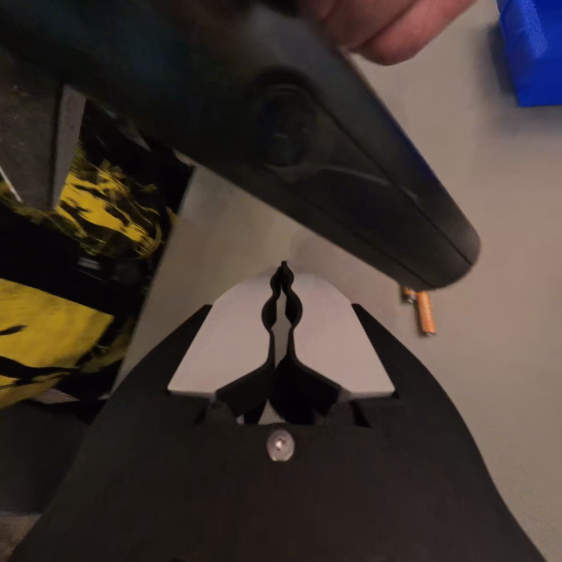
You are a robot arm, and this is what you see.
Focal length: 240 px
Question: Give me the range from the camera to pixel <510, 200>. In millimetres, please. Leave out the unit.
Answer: 242

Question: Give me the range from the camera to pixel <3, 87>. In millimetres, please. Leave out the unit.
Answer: 51

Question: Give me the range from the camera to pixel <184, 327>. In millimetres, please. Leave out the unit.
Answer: 84

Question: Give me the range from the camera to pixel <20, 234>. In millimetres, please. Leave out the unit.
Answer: 190

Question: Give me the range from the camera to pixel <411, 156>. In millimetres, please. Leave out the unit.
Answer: 69

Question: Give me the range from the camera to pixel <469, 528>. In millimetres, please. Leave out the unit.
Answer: 40

